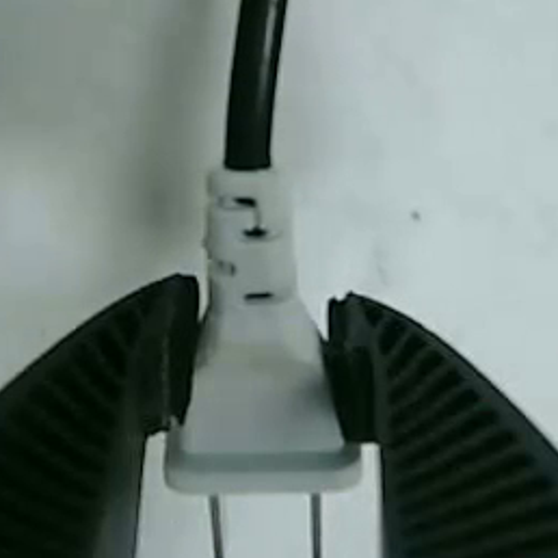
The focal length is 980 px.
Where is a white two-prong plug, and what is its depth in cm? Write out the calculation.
Pixel: (262, 429)
Opposite edges: (261, 171), (261, 492)
Span in pixels = 492 − 171 = 321 px
Real span ≈ 3.9 cm
Distance from the camera = focal length × real span / span in pixels = 980 × 3.9 / 321 = 11.9 cm
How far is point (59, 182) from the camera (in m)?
0.145
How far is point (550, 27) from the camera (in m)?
0.130
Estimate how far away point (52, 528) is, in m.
0.088
